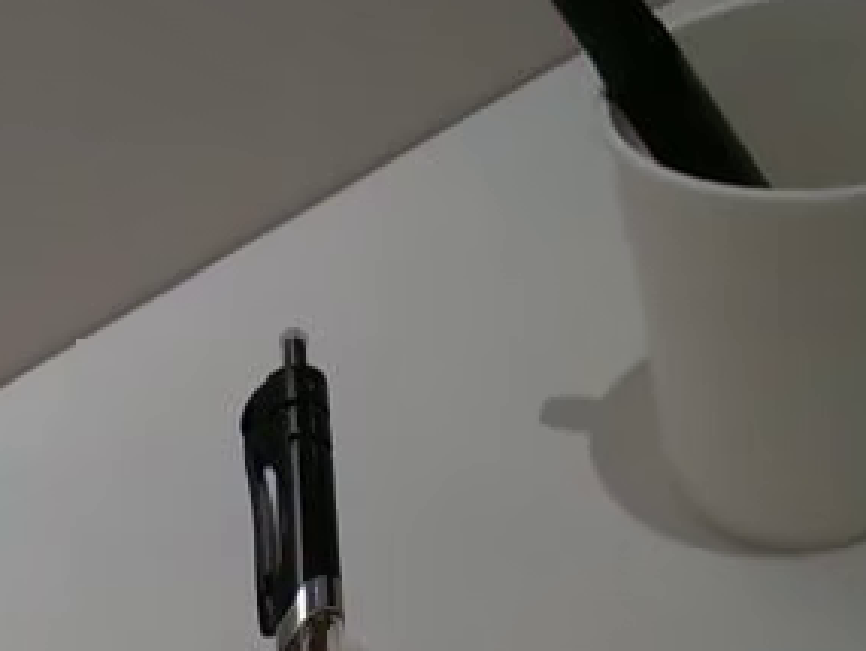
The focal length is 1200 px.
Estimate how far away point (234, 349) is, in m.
0.42
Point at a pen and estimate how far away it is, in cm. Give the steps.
Location: (649, 77)
Endpoints: (607, 91), (675, 47)
Apparent size = √((675 − 607)² + (91 − 47)²) = 81 px
Physical size ≈ 1.7 cm
Depth = focal length × physical size ÷ apparent size = 1200 × 1.7 ÷ 81 = 25.2 cm
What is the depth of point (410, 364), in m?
0.40
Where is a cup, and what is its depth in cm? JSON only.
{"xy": [809, 301], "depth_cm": 24.0}
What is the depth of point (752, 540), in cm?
30.7
